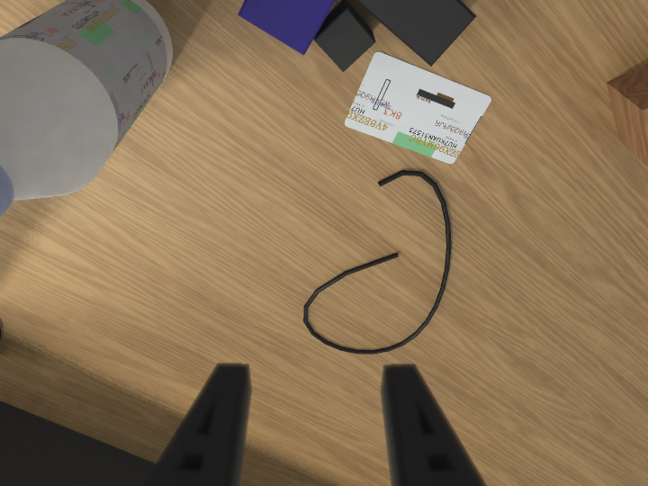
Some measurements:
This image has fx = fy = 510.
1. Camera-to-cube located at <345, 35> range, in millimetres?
Roughly 292 mm.
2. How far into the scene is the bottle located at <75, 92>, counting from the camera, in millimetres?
Roughly 205 mm.
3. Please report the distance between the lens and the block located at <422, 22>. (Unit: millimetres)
Roughly 285 mm.
